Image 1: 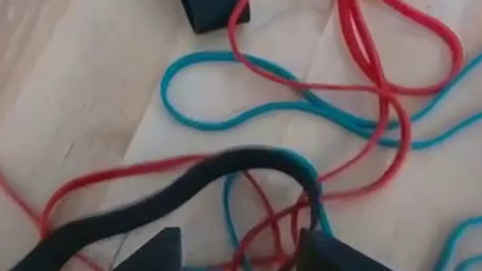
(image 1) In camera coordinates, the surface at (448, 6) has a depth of seventeen centimetres.
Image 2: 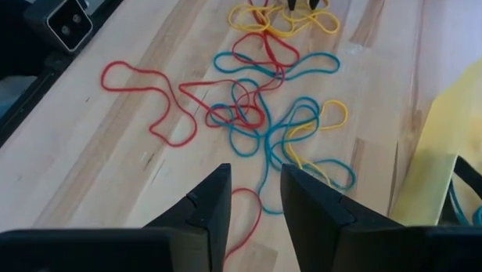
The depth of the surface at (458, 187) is twenty-six centimetres.
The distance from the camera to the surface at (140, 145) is twenty-five centimetres.
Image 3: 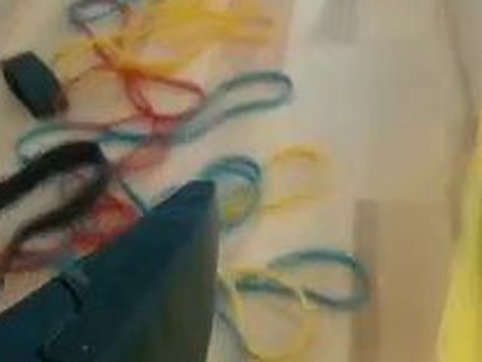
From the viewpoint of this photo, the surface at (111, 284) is seven centimetres away.
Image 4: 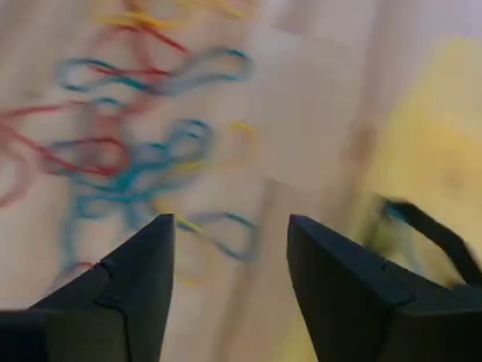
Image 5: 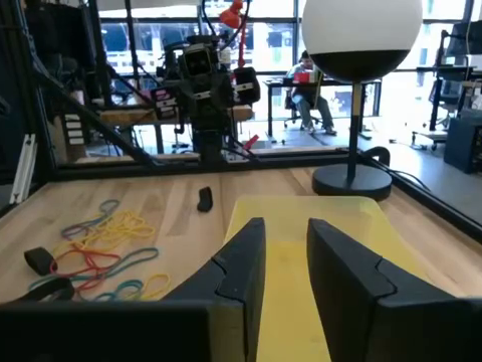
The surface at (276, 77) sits four hundred twenty-seven centimetres from the camera.
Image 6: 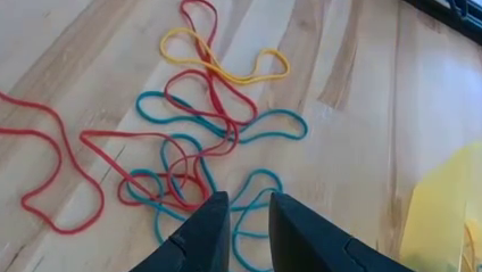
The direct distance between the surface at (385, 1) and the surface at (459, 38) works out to thirteen centimetres.
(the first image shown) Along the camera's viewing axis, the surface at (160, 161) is fourteen centimetres out.
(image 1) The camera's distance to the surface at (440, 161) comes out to fifteen centimetres.
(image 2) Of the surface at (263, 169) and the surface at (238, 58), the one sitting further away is the surface at (238, 58).
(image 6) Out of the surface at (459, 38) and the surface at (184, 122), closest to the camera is the surface at (184, 122).
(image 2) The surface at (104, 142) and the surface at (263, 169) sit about sixteen centimetres from each other.
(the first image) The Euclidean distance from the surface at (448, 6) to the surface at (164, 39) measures ten centimetres.
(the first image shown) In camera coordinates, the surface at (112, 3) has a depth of seventeen centimetres.
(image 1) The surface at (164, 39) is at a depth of sixteen centimetres.
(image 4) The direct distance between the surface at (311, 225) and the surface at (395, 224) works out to nineteen centimetres.
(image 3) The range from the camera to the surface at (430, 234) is thirty-three centimetres.
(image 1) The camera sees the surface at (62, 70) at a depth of sixteen centimetres.
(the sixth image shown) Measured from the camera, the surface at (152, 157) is twenty-six centimetres away.
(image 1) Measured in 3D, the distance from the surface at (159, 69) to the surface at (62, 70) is three centimetres.
